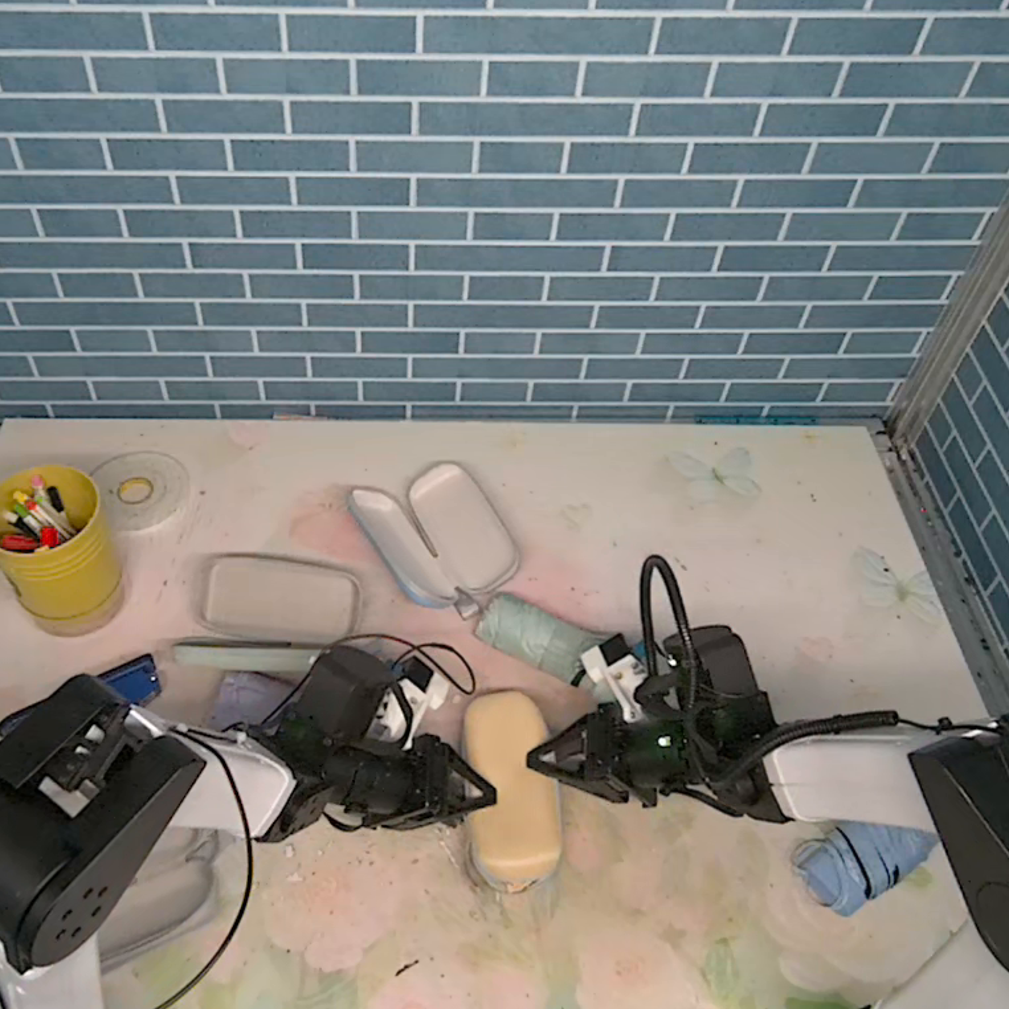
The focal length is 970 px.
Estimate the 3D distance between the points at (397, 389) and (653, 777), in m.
0.597
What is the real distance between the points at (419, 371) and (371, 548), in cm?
26.4
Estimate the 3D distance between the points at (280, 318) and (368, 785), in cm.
58.0
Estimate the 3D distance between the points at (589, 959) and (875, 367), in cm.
80.2
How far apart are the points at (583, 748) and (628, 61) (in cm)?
63.7
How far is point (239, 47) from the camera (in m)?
0.903
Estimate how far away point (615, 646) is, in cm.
90.8
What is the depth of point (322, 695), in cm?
76.6
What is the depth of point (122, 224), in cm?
105.5
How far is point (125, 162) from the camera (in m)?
0.992
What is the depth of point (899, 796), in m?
0.571
